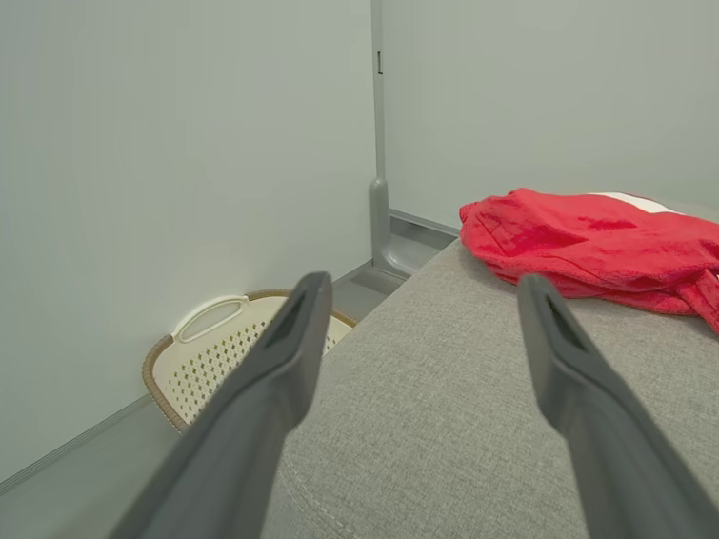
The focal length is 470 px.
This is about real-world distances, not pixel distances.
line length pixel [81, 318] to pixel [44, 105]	23.4 cm
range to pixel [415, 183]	106.5 cm
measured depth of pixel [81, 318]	56.1 cm
